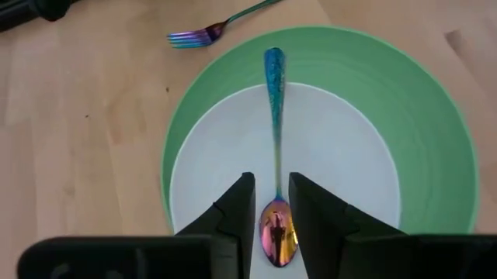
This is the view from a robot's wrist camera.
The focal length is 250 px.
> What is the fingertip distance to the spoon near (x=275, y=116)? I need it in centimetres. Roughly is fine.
10
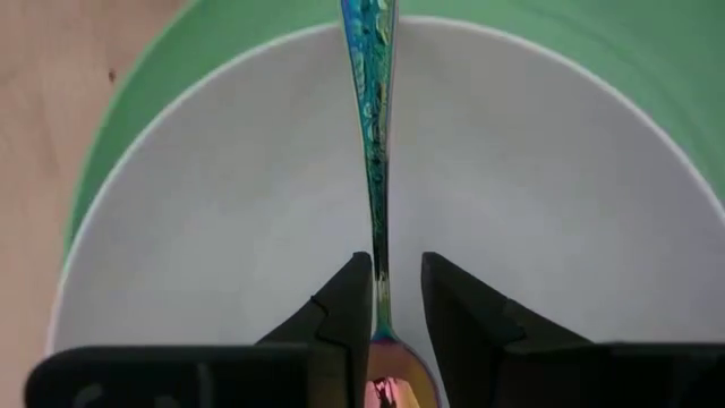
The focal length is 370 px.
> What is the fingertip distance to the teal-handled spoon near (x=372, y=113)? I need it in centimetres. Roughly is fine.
5
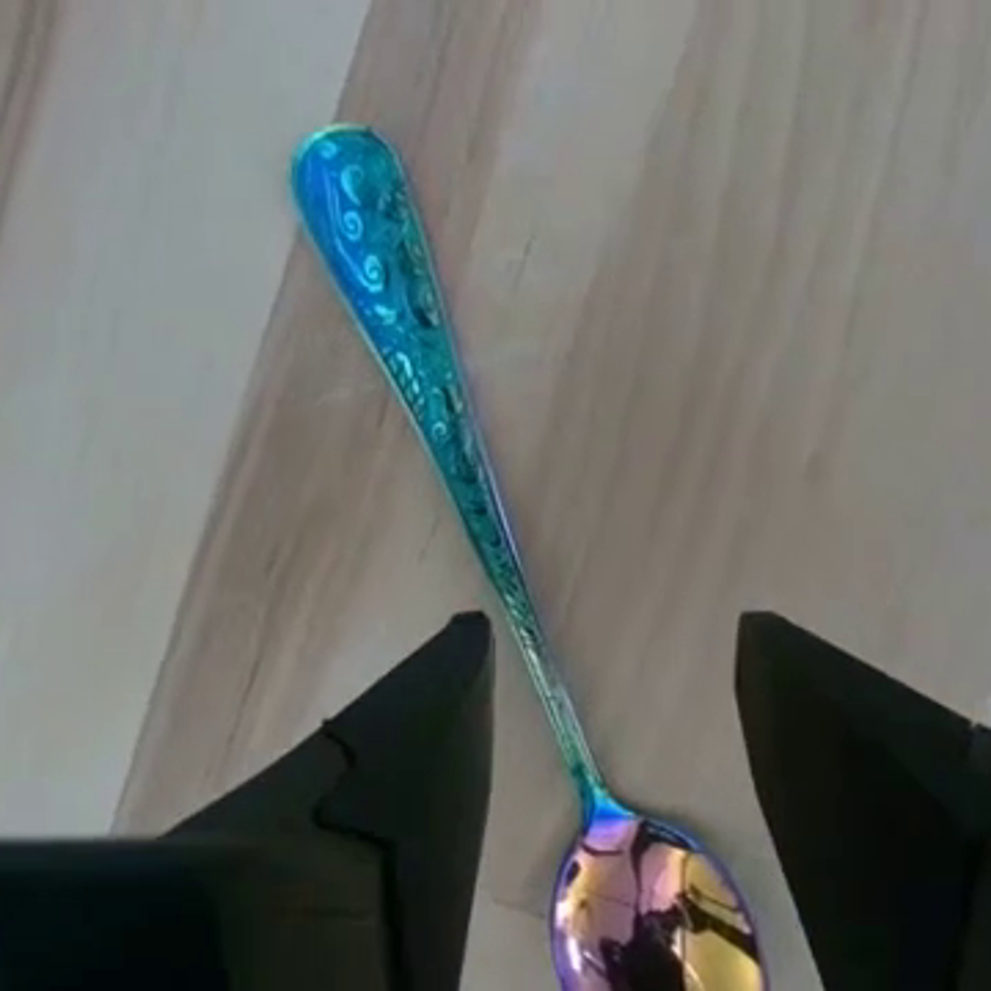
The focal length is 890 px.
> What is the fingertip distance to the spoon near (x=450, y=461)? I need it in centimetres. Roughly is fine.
5
